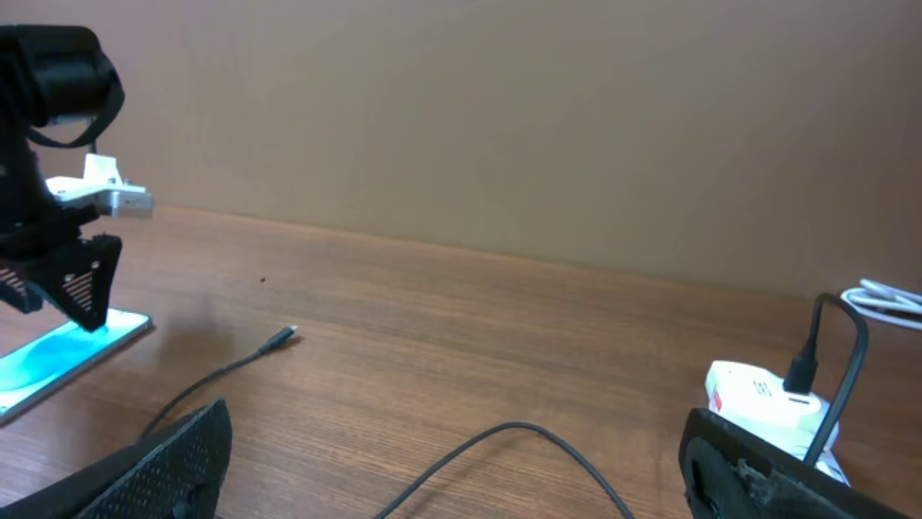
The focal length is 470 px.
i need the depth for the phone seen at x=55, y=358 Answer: Roughly 38.7 cm.
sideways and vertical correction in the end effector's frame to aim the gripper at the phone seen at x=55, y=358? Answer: Left 33.7 cm; down 16.6 cm.
